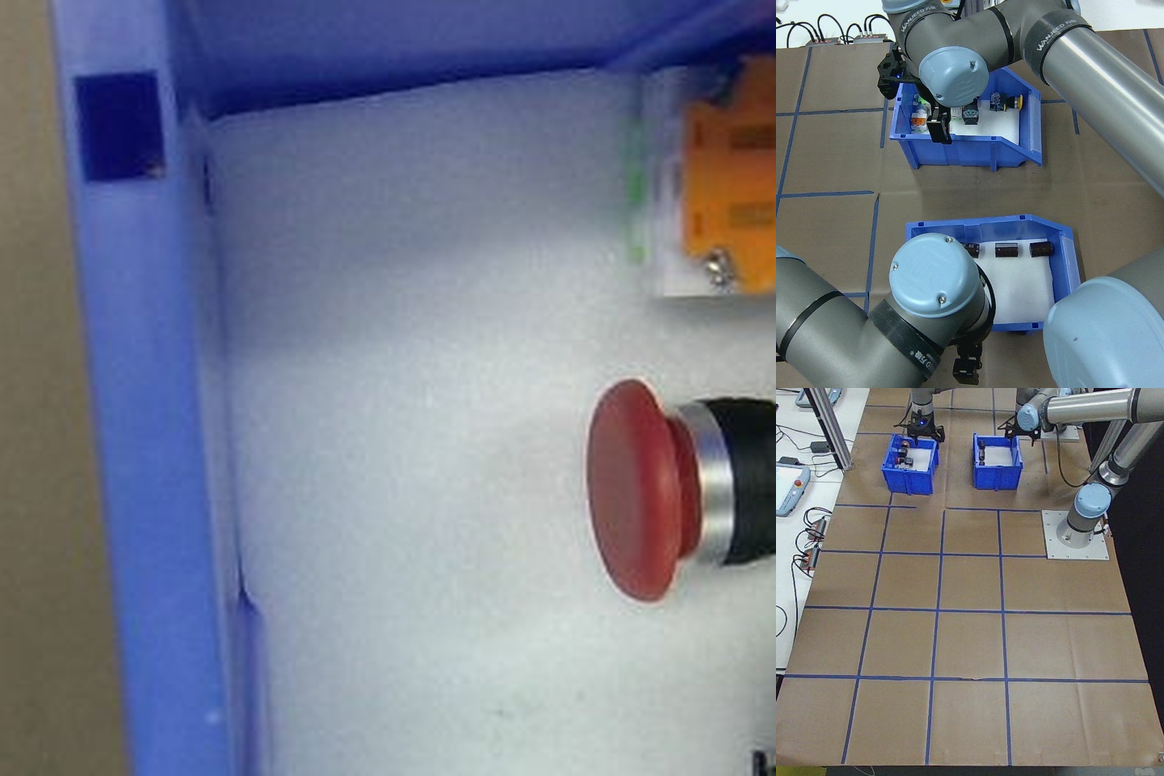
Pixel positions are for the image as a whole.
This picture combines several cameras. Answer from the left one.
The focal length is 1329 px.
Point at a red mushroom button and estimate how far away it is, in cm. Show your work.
Pixel: (639, 480)
Endpoints: (629, 380), (654, 602)
Apparent span = √((654 − 629)² + (602 − 380)²) = 223 px
Physical span ≈ 3.9 cm
Distance = focal length × physical span ÷ apparent span = 1329 × 3.9 ÷ 223 = 23.2 cm
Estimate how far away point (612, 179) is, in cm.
24.7
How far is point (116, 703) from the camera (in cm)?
28.8
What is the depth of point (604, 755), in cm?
27.6
